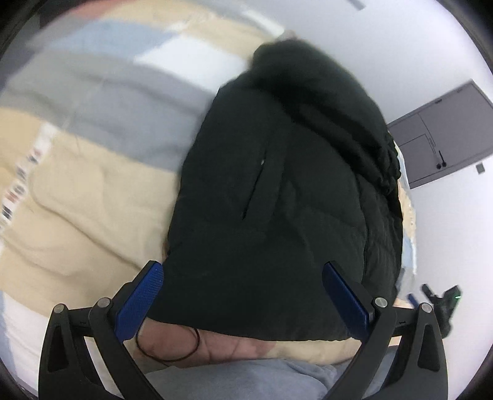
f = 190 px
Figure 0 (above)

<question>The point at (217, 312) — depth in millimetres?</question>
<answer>~158 mm</answer>
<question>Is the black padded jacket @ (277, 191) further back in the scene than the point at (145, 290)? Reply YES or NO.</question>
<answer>YES</answer>
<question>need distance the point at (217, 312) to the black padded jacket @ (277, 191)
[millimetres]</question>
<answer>~158 mm</answer>
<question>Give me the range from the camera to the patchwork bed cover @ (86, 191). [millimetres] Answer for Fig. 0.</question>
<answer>~164 mm</answer>
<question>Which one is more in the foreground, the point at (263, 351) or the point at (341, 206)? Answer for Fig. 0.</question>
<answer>the point at (263, 351)</answer>
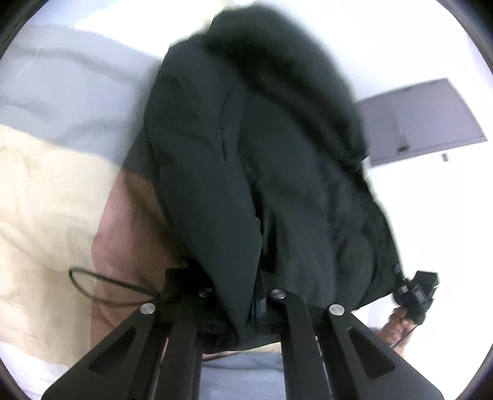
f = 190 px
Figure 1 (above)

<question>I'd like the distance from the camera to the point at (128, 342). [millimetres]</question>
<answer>~49 mm</answer>
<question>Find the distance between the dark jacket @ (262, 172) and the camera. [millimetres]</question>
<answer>~208 mm</answer>
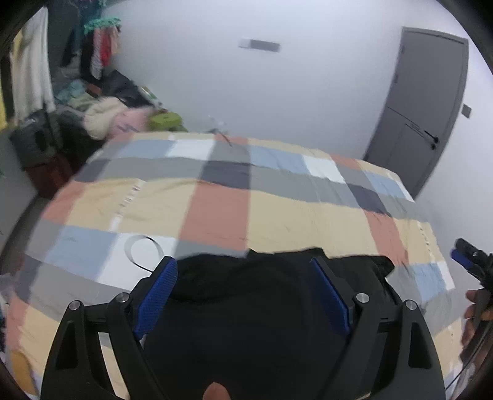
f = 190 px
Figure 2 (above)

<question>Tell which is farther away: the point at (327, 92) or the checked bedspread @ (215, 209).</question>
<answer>the point at (327, 92)</answer>
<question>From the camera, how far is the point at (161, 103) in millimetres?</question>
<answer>~1567 mm</answer>
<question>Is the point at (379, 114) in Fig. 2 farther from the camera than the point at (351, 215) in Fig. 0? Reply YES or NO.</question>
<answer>YES</answer>
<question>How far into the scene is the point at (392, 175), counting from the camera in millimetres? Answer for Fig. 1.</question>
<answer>~1265 mm</answer>
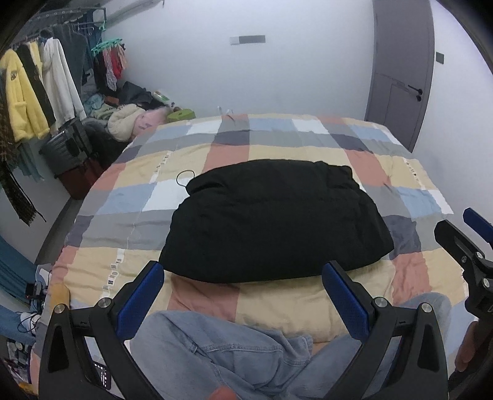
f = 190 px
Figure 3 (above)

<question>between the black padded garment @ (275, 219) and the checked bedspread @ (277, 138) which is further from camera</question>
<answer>the checked bedspread</answer>
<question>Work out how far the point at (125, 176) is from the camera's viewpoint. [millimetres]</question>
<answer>~776 mm</answer>
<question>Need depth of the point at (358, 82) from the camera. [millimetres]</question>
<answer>~1526 mm</answer>
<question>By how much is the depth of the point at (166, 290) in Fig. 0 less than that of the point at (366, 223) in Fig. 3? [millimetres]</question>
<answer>234 mm</answer>
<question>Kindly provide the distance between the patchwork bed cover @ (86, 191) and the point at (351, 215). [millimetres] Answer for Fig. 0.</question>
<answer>~368 mm</answer>
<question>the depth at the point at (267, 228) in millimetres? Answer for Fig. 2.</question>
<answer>~541 mm</answer>
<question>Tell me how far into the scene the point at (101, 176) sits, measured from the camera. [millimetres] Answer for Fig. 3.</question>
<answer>~797 mm</answer>
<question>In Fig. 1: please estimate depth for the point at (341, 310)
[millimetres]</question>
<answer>~66 mm</answer>
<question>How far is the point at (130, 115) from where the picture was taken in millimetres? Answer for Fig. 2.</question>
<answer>~1273 mm</answer>
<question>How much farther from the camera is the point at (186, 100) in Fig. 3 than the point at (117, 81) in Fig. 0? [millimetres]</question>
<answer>1644 mm</answer>
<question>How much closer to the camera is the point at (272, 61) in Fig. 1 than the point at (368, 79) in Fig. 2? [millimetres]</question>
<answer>1064 mm</answer>
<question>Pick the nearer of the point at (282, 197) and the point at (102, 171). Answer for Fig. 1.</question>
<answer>the point at (102, 171)</answer>
